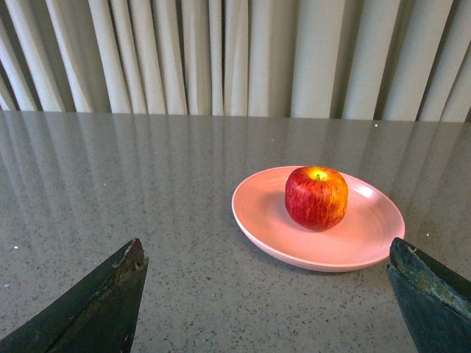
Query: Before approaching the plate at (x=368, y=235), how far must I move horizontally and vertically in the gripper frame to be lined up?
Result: It's 5.5 inches to the right and 5.8 inches down in the gripper's frame.
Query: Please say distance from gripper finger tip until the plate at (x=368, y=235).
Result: I estimate 10.6 inches.
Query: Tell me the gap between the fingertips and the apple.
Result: Roughly 8.5 inches.
